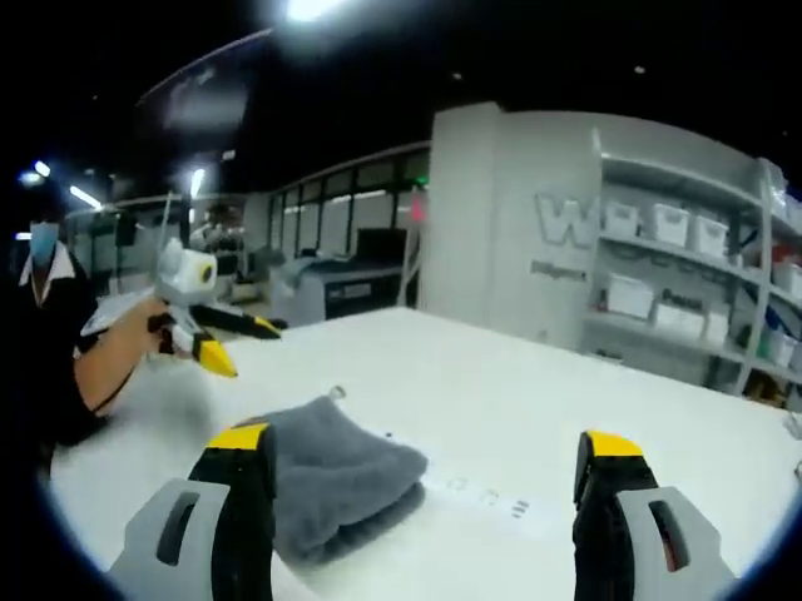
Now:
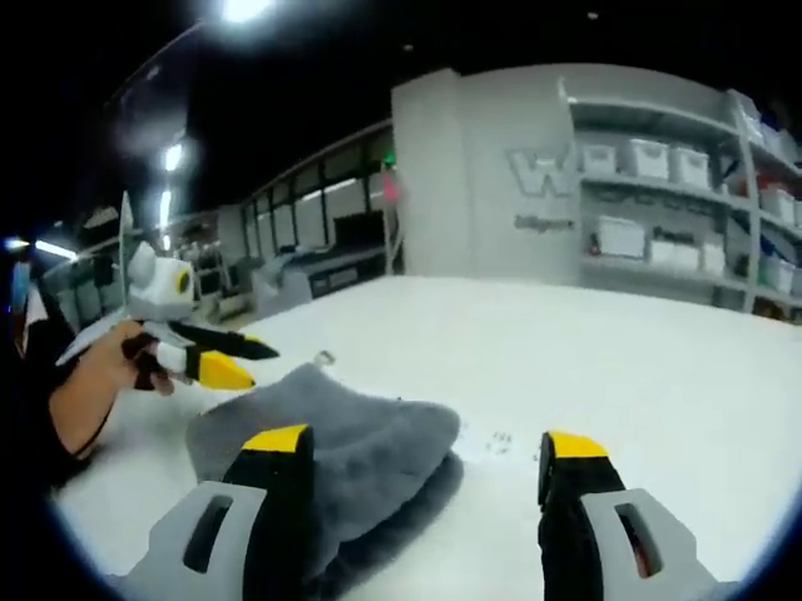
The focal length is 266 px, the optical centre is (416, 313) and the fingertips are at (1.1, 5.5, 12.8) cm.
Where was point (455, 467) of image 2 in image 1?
[418, 502]
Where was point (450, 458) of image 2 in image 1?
[415, 494]
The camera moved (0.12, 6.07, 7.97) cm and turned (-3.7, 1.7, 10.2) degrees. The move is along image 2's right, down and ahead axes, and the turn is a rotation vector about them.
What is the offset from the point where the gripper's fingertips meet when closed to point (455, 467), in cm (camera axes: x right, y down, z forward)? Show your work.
Match in image 1: (418, 502)
Lens distortion: too large to triangulate
Estimated depth ≈ 17.9 cm
Right of the camera ≈ 3.0 cm
Down from the camera ≈ 11.9 cm
Offset = (right, down, depth) − fingertips = (3.0, 11.9, 17.9) − (1.1, 5.5, 12.8) = (1.9, 6.4, 5.1) cm
Between the fingers? no
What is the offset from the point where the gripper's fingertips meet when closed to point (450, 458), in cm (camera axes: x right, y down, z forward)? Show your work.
Match in image 1: (415, 494)
Lens distortion: too large to triangulate
Estimated depth ≈ 18.8 cm
Right of the camera ≈ 2.7 cm
Down from the camera ≈ 11.6 cm
Offset = (right, down, depth) − fingertips = (2.7, 11.6, 18.8) − (1.1, 5.5, 12.8) = (1.6, 6.1, 6.0) cm
Between the fingers? no
